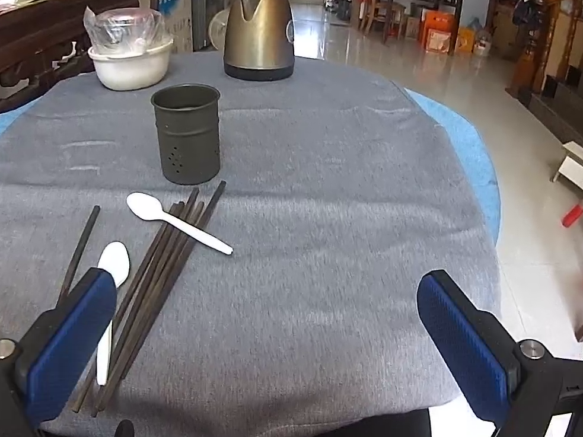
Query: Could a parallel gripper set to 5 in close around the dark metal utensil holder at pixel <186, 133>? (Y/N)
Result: Y.
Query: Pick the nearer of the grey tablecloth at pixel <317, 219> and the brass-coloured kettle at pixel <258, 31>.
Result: The grey tablecloth.
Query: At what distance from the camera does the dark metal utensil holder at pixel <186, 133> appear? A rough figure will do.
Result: 39 cm.
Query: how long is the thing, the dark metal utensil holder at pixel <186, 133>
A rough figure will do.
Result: 12 cm.
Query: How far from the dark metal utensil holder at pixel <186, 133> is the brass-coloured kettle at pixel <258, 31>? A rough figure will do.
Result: 39 cm.
